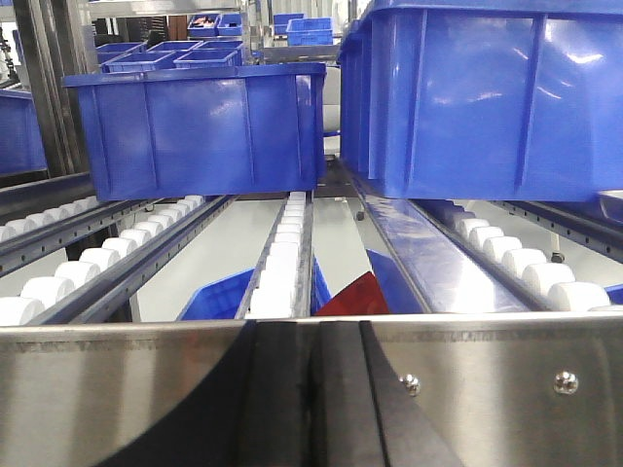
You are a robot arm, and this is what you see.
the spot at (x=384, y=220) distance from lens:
37.3 centimetres
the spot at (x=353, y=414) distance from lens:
7.6 centimetres
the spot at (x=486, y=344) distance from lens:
15.2 centimetres
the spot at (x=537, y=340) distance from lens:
15.2 centimetres
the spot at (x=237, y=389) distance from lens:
8.2 centimetres
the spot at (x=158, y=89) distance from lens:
63.2 centimetres
